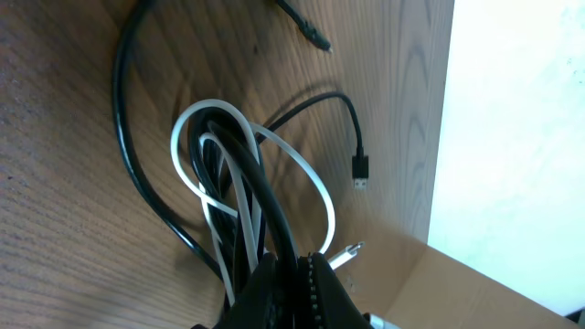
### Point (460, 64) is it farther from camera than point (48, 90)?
Yes.

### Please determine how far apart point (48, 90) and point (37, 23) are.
2.1cm.

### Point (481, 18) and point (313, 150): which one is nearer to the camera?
Point (313, 150).

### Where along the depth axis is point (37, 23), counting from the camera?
9.5cm.

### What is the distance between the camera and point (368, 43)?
24.7cm.

